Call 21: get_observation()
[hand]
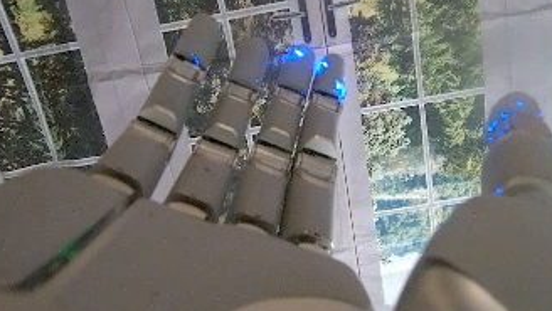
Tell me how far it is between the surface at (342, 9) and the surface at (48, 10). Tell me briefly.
It comes to 51.0 centimeters.
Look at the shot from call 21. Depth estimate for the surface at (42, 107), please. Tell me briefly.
73.6 centimeters.
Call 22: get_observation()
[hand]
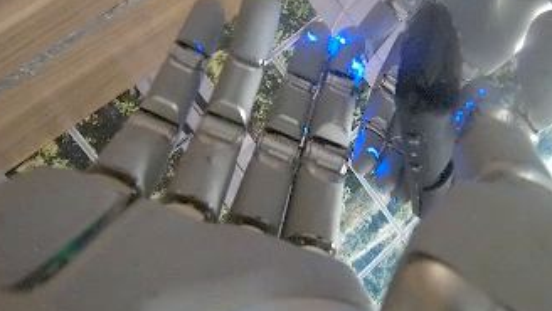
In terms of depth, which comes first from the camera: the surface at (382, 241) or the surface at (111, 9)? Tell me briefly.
That would be the surface at (111, 9).
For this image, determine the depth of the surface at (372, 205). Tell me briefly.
Around 68.0 centimeters.
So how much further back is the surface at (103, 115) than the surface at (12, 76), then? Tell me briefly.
Close to 25.8 centimeters.
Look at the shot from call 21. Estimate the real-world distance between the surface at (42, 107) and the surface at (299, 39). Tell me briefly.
Approximately 49.1 centimeters.
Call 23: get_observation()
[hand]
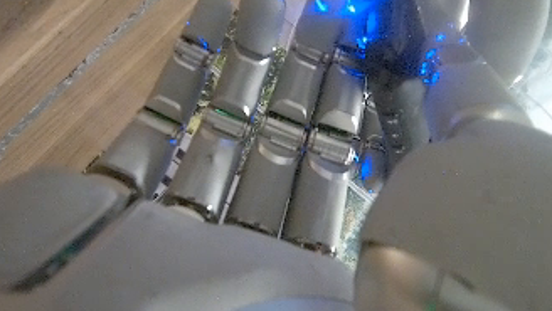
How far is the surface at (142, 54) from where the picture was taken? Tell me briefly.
I'd estimate 48.6 centimeters.
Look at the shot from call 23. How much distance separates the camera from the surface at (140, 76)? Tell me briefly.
53.1 centimeters.
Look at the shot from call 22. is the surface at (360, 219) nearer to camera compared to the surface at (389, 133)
no
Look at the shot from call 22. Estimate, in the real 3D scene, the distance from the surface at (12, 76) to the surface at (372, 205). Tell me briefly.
It comes to 54.6 centimeters.
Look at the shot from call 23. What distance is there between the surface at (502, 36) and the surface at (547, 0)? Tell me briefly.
Roughly 2.8 centimeters in a straight line.
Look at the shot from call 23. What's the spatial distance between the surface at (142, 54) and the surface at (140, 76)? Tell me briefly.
Approximately 5.1 centimeters.
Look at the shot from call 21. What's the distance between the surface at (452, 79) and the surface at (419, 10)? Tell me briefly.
About 12.8 centimeters.
